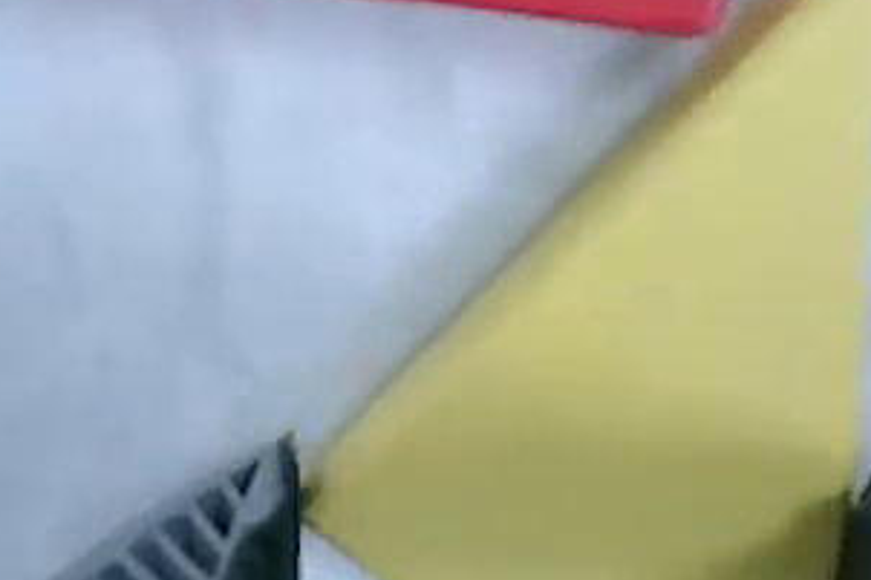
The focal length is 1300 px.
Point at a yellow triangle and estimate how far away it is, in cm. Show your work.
Position in the image: (604, 480)
Edges: (418, 359), (858, 399)
Span in pixels = √((858 - 418)² + (399 - 359)²) = 442 px
Physical span ≈ 3.9 cm
Distance = focal length × physical span / span in pixels = 1300 × 3.9 / 442 = 11.5 cm
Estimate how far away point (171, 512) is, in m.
0.109
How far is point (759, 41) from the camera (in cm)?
10.7
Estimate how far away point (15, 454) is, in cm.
12.9
